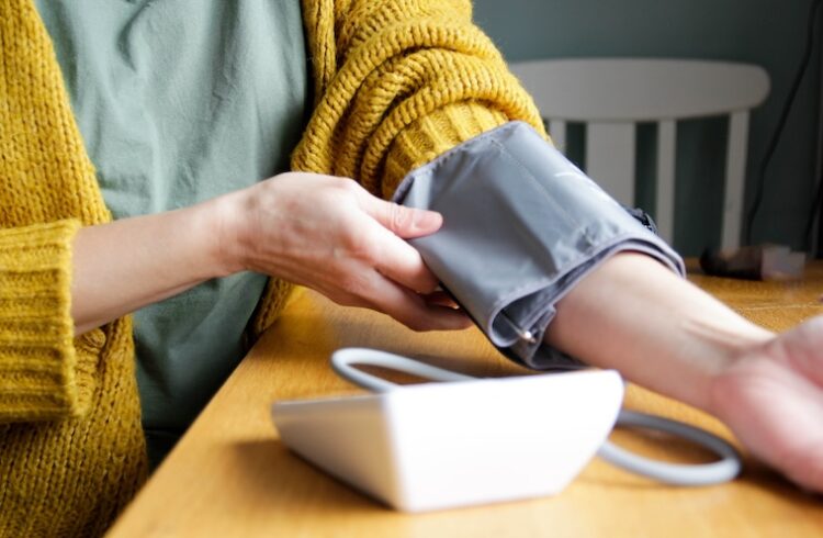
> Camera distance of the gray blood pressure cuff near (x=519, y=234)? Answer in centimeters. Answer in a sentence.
The gray blood pressure cuff near (x=519, y=234) is at a depth of 100.5 cm.
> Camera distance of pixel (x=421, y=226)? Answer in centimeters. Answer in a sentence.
Pixel (x=421, y=226) is at a depth of 104.7 cm.
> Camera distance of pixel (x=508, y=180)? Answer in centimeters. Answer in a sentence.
Pixel (x=508, y=180) is at a depth of 104.4 cm.
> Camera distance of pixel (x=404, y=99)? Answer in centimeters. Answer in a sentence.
Pixel (x=404, y=99) is at a depth of 119.2 cm.
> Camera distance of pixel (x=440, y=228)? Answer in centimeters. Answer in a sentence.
Pixel (x=440, y=228) is at a depth of 105.4 cm.
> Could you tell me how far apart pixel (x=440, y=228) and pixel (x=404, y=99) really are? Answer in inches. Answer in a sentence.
As the crow flies, pixel (x=440, y=228) to pixel (x=404, y=99) is 7.1 in.
